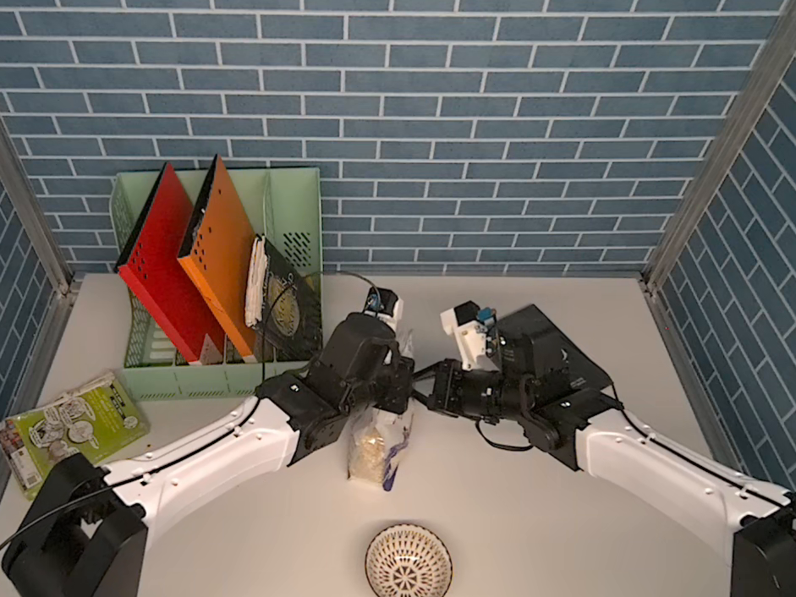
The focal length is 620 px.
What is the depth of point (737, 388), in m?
1.029
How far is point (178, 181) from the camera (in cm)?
101.7
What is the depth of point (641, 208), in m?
1.147
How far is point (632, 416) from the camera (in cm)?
61.5
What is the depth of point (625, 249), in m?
1.231
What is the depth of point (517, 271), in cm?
127.3
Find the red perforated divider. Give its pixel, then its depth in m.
(148, 258), 0.865 m
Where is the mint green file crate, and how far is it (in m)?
(281, 205), 1.056 m
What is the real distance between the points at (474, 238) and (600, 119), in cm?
30.1
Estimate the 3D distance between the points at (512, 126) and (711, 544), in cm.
72.1
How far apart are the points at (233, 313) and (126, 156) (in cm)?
36.2
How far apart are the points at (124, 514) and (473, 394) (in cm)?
43.9
